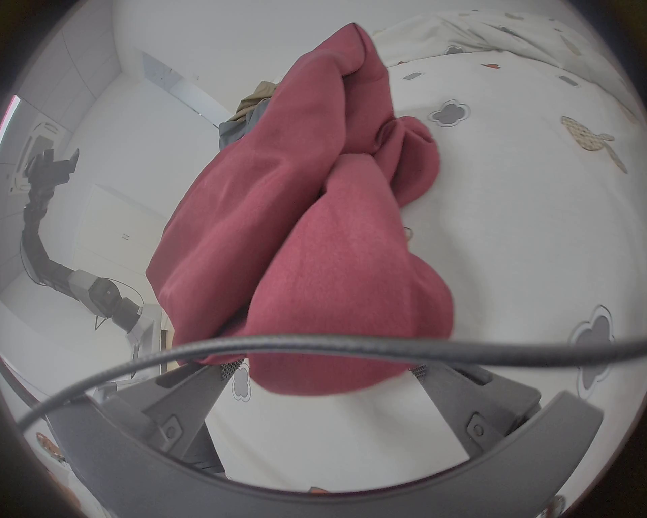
Query: What is the depth value of the spot at pixel 443,117?
[A] 13 cm [B] 19 cm [C] 9 cm [D] 6 cm
Result: [A] 13 cm
Query: Is the spot at pixel 209,145 more remote from the camera than the spot at pixel 406,223?
[A] No [B] Yes
Result: [B] Yes
Query: Compute the norm of the vector from the spot at pixel 410,221 to the spot at pixel 210,370.
[A] 15 cm [B] 4 cm [C] 2 cm [D] 7 cm
Result: [A] 15 cm
Query: I'd like the distance from the camera to the spot at pixel 410,221.
[A] 12 cm [B] 6 cm [C] 8 cm [D] 16 cm
Result: [A] 12 cm
